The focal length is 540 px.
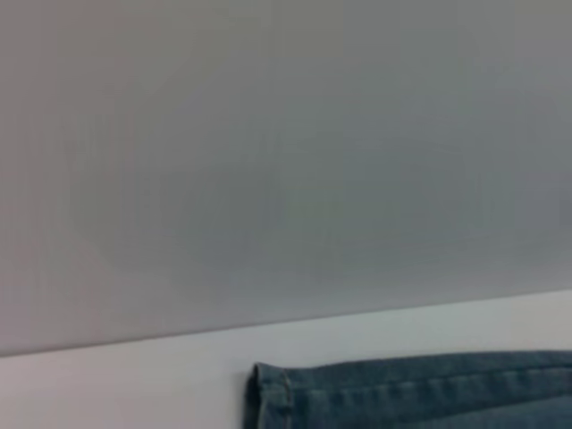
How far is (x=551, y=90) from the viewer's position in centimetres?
26.8

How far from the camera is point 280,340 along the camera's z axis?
1.186 ft

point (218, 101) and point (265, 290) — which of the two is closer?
point (218, 101)

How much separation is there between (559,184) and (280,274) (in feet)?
0.57

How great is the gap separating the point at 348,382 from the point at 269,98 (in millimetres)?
194

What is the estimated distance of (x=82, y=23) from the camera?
0.20m

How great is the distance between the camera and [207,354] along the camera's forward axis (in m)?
0.35

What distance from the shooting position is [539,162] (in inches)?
12.05

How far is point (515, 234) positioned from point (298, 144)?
0.18 metres

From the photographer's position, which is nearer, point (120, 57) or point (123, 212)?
point (120, 57)

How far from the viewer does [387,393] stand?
34.3 cm

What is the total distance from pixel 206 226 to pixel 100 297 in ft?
0.26

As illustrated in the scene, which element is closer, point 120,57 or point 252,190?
point 120,57

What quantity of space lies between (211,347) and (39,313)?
0.10 metres

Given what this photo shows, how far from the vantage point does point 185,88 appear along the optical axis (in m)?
0.23

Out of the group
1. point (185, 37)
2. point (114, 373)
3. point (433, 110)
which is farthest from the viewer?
point (114, 373)

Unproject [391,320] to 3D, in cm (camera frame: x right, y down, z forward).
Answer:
(7.8, 7.3, 38.7)

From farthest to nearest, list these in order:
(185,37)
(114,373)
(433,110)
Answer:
1. (114,373)
2. (433,110)
3. (185,37)

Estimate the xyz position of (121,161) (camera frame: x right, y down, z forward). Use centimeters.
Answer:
(-7.2, -2.5, 24.6)

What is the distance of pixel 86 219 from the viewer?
10.52 inches

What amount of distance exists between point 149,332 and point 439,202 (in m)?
0.20

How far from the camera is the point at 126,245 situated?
28.6 cm

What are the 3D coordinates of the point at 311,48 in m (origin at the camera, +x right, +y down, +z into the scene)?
(0.013, -0.069, 0.223)
